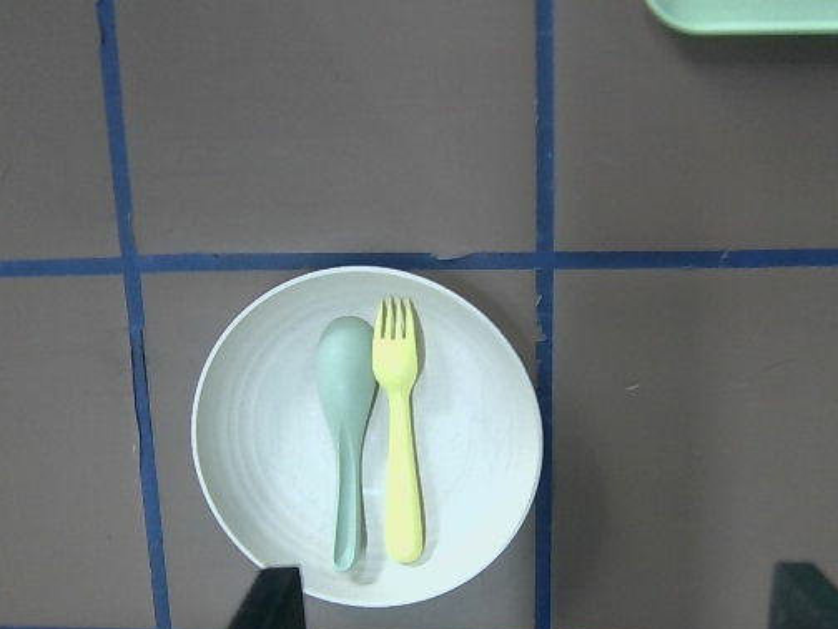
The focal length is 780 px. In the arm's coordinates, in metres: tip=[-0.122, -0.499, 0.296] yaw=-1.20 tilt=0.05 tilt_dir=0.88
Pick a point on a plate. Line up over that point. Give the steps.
Plate: pixel (263, 461)
Spot straight below the gripper: (522, 383)
Error right in the image ≈ -0.155 m
Error up in the image ≈ -0.048 m
Image right, in the arm's axes = (cos(yaw), sin(yaw)) = (cos(-1.20), sin(-1.20)) = (0.362, -0.932)
Image up, in the arm's axes = (-sin(yaw), cos(yaw)) = (0.932, 0.362)
Move = error right × image right + error up × image up = -0.155 × (0.362, -0.932) + (-0.048) × (0.932, 0.362) = (-0.101, 0.127) m
Target = tip + move = (-0.122, -0.499) + (-0.101, 0.127) = (-0.223, -0.372) m
Distance to move = √((-0.101)² + 0.127²) = 0.162 m
Lined up before moving (within 0.02 m)? 0.162 ≥ 0.02, so no
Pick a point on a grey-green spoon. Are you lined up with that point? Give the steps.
Grey-green spoon: pixel (345, 370)
Spot straight below the gripper: (522, 383)
Error right in the image ≈ -0.100 m
Error up in the image ≈ 0.009 m
Image right, in the arm's axes = (cos(yaw), sin(yaw)) = (cos(-1.20), sin(-1.20)) = (0.362, -0.932)
Image up, in the arm's axes = (-sin(yaw), cos(yaw)) = (0.932, 0.362)
Move = error right × image right + error up × image up = -0.100 × (0.362, -0.932) + 0.009 × (0.932, 0.362) = (-0.028, 0.096) m
Target = tip + move = (-0.122, -0.499) + (-0.028, 0.096) = (-0.150, -0.403) m
Distance to move = √((-0.028)² + 0.096²) = 0.100 m
Lined up (within 0.02 m)? 0.100 ≥ 0.02, so no
